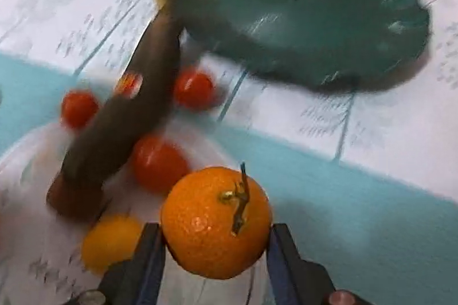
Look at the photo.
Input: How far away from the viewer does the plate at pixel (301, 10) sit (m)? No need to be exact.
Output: Close to 0.28 m.
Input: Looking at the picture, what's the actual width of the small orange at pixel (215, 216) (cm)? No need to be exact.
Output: My estimate is 4 cm.
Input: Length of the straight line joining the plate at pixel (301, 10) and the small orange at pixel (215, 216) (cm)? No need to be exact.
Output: Best guess: 24 cm.
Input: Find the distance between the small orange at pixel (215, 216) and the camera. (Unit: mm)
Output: Estimated at 106 mm.
